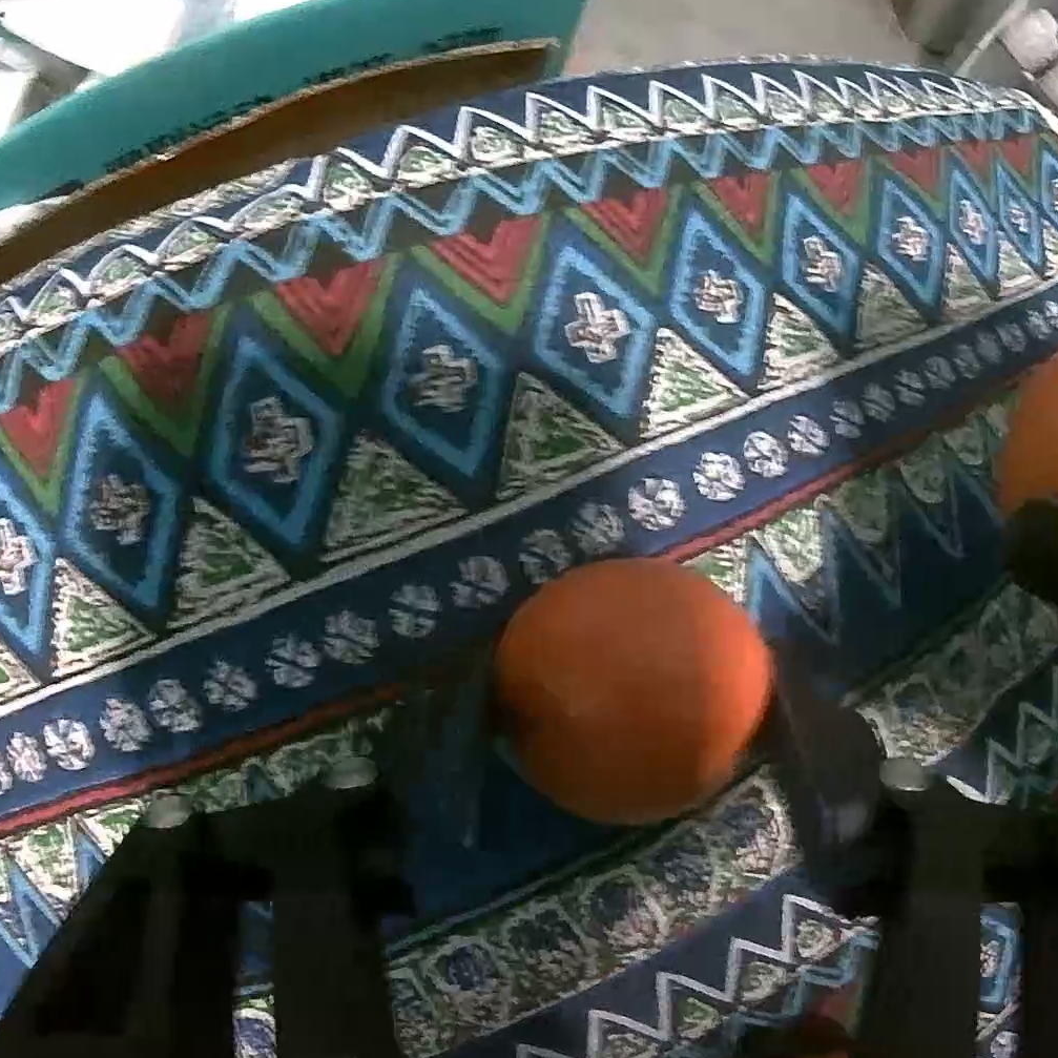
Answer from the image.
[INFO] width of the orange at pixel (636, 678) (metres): 0.04
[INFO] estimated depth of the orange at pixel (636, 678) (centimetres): 9
